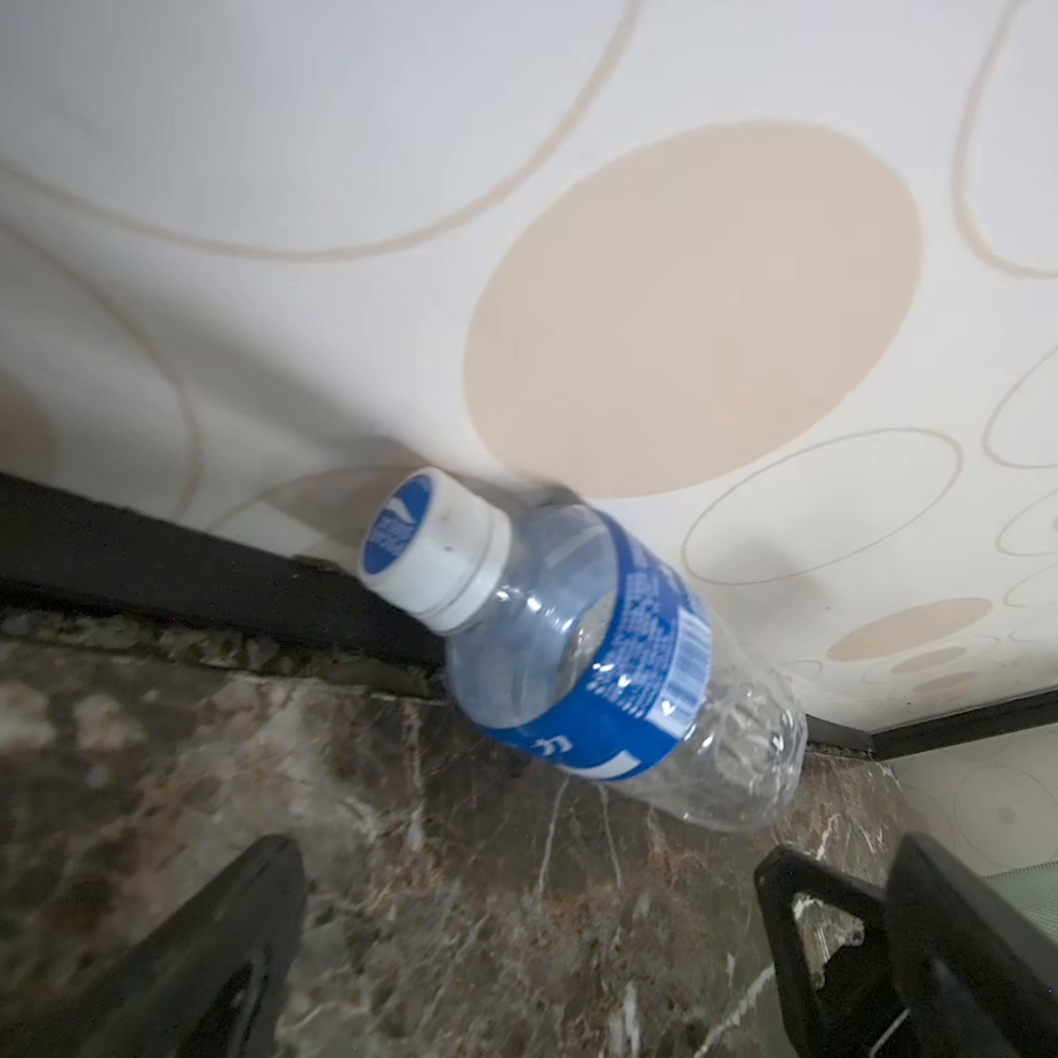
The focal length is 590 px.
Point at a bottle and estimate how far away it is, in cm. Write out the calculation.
Location: (595, 666)
Endpoints: (508, 744), (661, 562)
Span in pixels = √((661 − 508)² + (744 − 562)²) = 238 px
Actual span ≈ 5.7 cm
Depth = focal length × actual span ÷ span in pixels = 590 × 5.7 ÷ 238 = 14.1 cm
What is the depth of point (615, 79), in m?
0.086
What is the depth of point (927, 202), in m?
0.114
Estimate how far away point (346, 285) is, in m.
0.105
